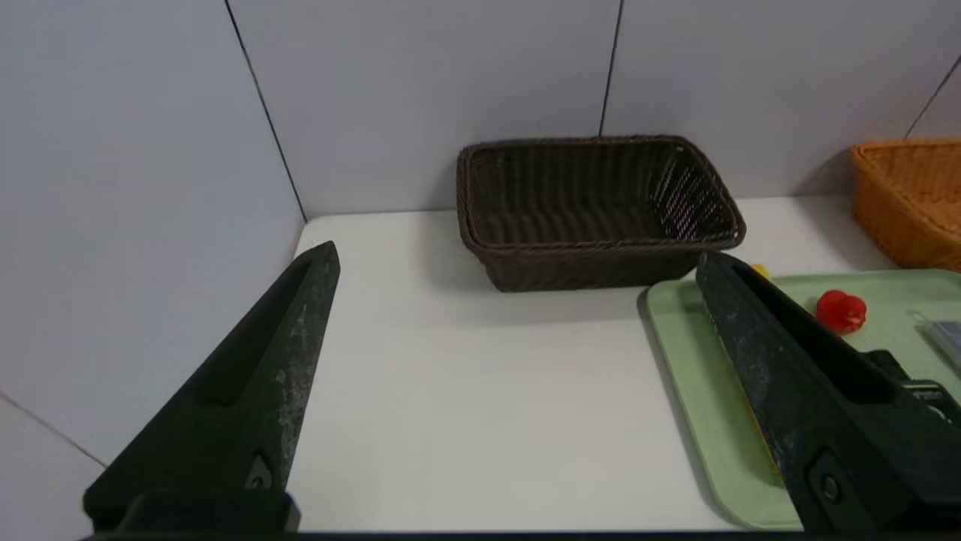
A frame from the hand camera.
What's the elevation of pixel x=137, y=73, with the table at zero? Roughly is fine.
Its height is 276 mm.
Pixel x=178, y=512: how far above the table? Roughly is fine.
Its height is 364 mm.
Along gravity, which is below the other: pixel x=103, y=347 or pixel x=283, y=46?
Pixel x=103, y=347 is lower.
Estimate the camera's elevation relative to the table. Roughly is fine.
It's 424 mm up.
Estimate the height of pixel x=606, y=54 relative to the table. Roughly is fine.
Its height is 202 mm.
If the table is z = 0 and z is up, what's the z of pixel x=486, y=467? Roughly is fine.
It's 0 mm up.
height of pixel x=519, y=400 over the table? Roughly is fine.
Its height is 0 mm.
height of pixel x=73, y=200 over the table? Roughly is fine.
Its height is 244 mm.
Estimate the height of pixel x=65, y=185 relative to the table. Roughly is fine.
Its height is 254 mm.
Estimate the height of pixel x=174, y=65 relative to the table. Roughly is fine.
It's 262 mm up.
